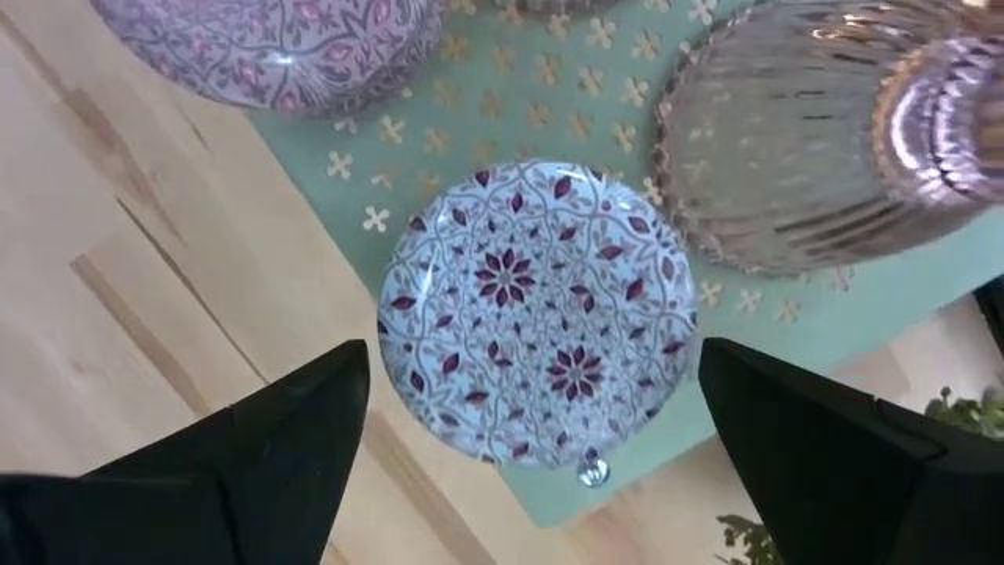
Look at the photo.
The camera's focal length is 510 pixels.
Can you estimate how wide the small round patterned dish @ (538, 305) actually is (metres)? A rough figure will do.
About 0.06 m across.
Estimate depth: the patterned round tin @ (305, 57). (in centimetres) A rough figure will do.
8 cm, roughly.
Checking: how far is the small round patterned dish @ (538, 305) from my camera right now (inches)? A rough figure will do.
It's 4 in away.
